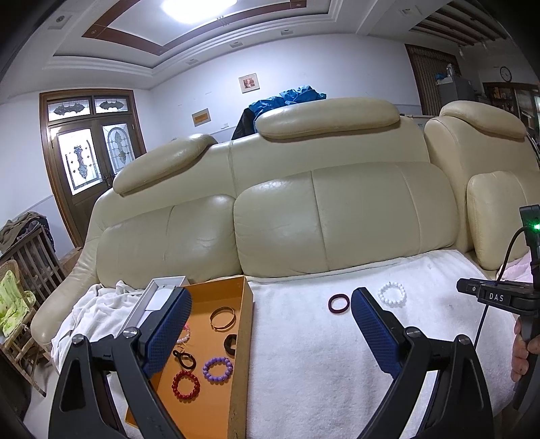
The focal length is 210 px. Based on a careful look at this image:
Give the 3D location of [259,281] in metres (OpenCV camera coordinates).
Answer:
(-0.028, 0.133, 0.543)

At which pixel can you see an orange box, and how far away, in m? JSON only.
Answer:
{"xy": [246, 324], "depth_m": 0.369}

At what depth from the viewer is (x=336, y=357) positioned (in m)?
0.290

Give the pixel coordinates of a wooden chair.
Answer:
[26, 270]

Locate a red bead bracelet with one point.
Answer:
[185,384]

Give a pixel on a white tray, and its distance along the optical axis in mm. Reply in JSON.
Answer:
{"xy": [158, 293], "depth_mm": 555}

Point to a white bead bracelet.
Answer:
(391, 293)

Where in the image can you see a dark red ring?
(338, 303)

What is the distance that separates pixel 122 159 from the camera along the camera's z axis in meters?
2.867

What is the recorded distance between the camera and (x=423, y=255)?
45.3cm

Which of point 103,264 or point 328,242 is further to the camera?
point 103,264

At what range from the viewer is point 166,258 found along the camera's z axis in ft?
1.989

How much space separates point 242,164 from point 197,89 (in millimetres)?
4048

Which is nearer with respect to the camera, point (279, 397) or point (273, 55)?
point (279, 397)

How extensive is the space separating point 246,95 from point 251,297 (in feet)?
13.066

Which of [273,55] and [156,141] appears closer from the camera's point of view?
[273,55]

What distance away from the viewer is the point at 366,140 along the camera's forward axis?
582 millimetres

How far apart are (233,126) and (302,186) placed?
3718 millimetres

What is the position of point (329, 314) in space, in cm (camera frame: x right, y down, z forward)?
(11.9, 16.6, 38.3)

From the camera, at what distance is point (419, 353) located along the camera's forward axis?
0.052m

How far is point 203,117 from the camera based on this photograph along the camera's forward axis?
361.4 centimetres

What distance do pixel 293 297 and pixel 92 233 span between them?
1112 millimetres

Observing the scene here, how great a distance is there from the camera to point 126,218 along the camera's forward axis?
76.6cm
